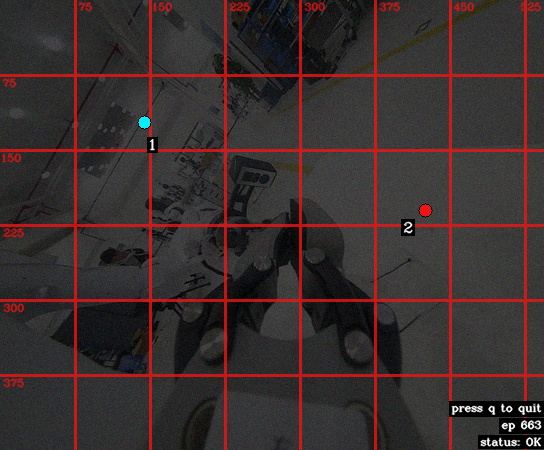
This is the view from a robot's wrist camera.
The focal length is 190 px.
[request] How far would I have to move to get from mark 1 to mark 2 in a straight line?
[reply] 735 centimetres
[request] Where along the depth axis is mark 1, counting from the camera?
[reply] 556 centimetres
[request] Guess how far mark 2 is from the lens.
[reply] 38 centimetres
